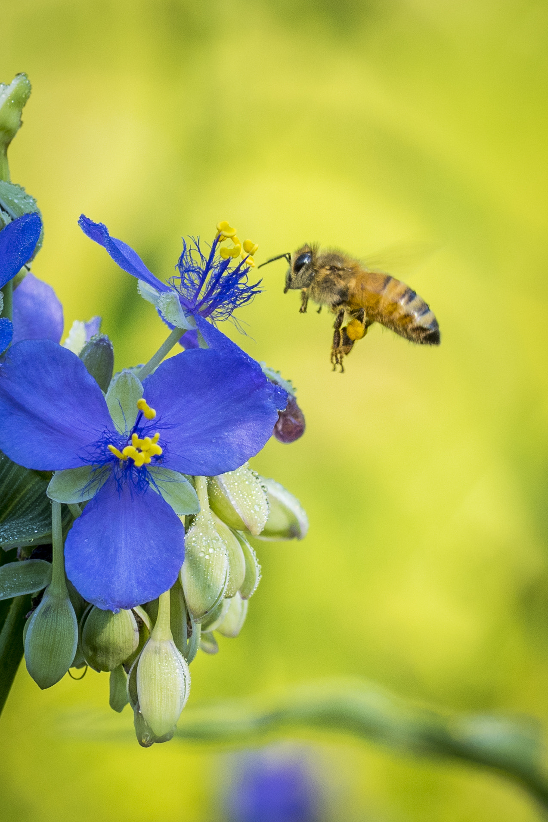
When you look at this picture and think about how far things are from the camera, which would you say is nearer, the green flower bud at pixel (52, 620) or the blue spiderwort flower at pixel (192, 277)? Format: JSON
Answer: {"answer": "green flower bud"}
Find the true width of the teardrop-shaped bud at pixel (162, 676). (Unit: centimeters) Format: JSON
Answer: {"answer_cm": 0.4}
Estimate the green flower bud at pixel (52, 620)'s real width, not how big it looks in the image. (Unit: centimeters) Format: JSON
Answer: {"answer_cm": 0.3}
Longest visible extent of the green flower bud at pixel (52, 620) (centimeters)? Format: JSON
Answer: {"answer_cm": 1.3}
